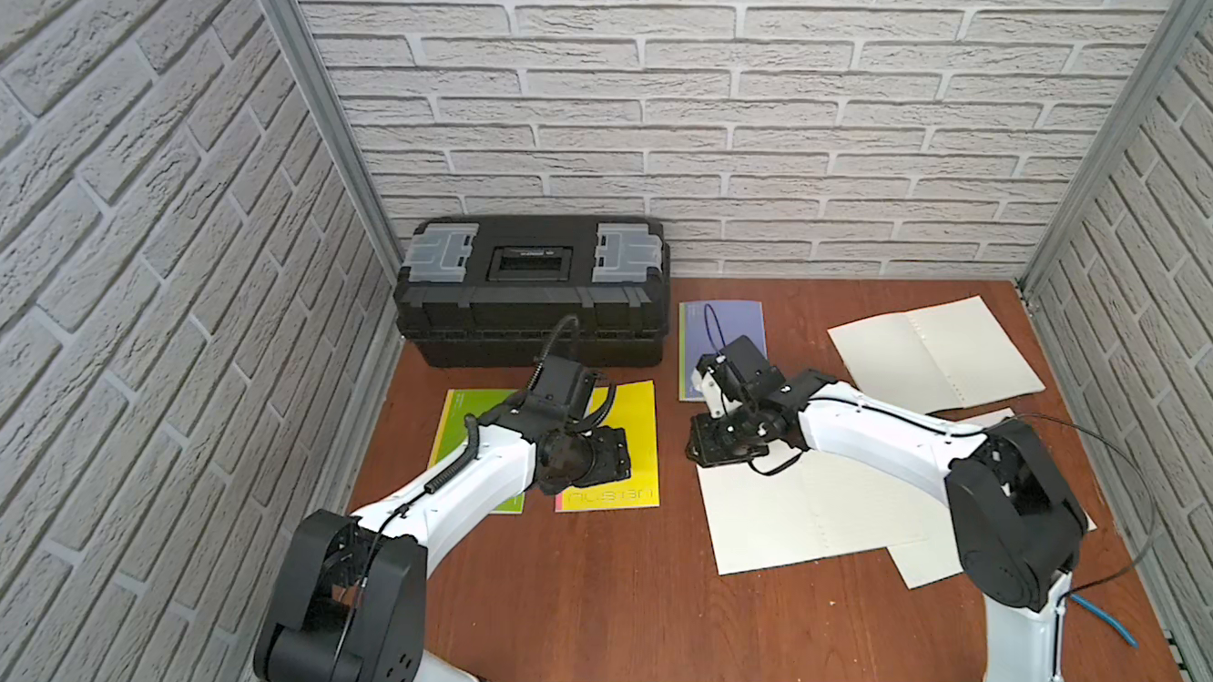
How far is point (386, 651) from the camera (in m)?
0.43
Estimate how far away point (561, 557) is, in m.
0.90
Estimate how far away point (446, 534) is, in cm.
50.9
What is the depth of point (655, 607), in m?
0.86
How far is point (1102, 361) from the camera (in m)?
1.07
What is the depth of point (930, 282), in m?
1.24
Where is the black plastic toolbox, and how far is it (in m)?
(482, 290), 0.971 m
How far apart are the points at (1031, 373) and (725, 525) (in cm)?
58.4
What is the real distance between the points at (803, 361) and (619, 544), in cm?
44.2
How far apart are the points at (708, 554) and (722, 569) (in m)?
0.03
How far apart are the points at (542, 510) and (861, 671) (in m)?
0.47
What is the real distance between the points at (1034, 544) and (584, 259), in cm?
71.2
